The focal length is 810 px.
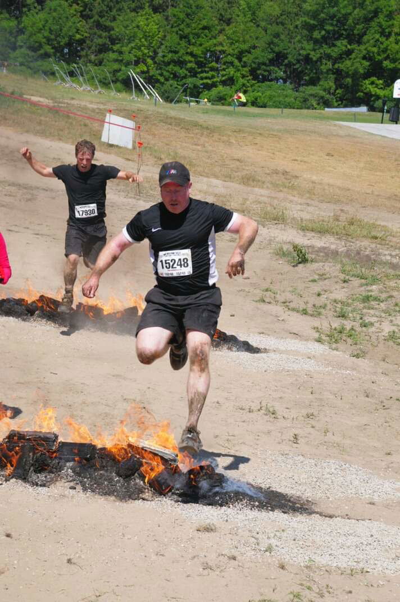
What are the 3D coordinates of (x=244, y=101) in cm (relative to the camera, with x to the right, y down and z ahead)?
(315, -1428, 5803)

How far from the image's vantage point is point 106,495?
5477 mm

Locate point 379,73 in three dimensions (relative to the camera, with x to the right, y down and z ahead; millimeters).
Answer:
(15956, -20201, 72125)

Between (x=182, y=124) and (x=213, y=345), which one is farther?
(x=182, y=124)

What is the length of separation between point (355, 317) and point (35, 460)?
797 cm

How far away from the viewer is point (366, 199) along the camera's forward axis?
26.8 meters

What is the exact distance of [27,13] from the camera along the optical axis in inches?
2798

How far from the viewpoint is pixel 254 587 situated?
449cm

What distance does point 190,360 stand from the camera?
5.90 metres

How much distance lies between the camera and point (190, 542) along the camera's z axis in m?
4.89

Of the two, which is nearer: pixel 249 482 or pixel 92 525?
pixel 92 525

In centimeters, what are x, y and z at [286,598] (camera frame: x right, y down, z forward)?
(47, 161, 440)

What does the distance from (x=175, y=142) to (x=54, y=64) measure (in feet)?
110

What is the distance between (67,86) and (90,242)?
46950mm

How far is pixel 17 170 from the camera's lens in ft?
74.8

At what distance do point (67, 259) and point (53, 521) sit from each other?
534 centimetres

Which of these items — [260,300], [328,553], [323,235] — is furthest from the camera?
[323,235]

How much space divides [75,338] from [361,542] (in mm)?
5146

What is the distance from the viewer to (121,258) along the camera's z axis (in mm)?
15328

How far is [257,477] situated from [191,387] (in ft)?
3.22

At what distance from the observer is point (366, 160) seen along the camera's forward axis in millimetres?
35562

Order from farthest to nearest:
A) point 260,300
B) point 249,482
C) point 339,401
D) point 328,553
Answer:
point 260,300, point 339,401, point 249,482, point 328,553

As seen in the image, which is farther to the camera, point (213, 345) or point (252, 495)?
point (213, 345)
